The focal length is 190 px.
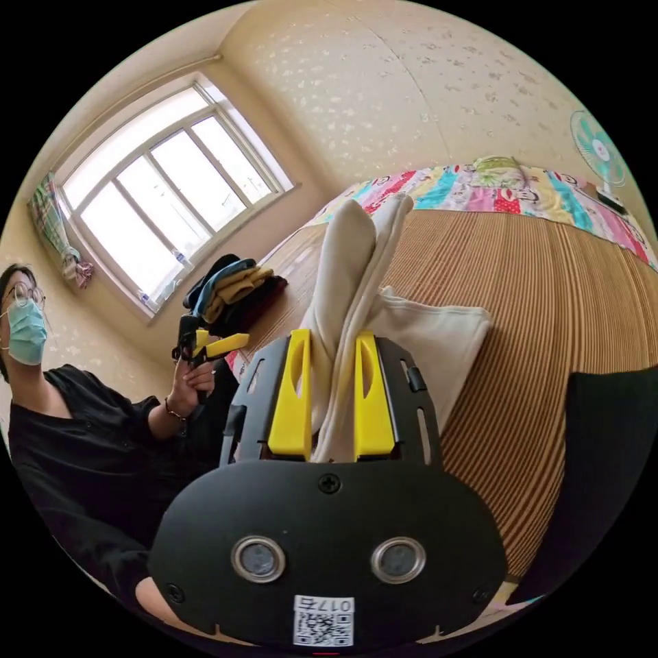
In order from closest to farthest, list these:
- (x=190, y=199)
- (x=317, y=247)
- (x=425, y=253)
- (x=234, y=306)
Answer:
1. (x=425, y=253)
2. (x=234, y=306)
3. (x=317, y=247)
4. (x=190, y=199)

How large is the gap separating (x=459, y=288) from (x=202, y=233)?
220.3 centimetres

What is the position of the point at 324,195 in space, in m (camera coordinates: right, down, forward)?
(-0.062, -1.649, 1.895)

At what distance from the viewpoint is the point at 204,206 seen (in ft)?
4.771

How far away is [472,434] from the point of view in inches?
8.64

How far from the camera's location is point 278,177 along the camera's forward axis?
5.554 ft

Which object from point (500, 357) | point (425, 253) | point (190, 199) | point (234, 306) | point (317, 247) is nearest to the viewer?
point (500, 357)

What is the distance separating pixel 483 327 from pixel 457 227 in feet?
1.472

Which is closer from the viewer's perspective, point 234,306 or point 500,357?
point 500,357

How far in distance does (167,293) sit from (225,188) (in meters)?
1.243

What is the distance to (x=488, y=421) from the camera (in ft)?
0.708

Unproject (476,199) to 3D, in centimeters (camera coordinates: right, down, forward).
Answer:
(64.0, -59.8, 56.6)

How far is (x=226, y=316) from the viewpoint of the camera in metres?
0.705

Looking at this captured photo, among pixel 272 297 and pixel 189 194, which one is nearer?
pixel 272 297

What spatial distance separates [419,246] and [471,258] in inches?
7.27

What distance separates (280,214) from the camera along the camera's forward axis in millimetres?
1758

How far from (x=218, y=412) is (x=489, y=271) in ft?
3.247

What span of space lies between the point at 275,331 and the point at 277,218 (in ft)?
5.496

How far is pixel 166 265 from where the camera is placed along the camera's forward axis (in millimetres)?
1428

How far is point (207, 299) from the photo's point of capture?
25.25 inches

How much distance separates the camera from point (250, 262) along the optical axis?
732 mm

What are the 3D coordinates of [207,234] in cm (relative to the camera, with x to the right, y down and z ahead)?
(-126.3, -104.8, 158.6)

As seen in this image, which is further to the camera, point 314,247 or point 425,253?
point 314,247
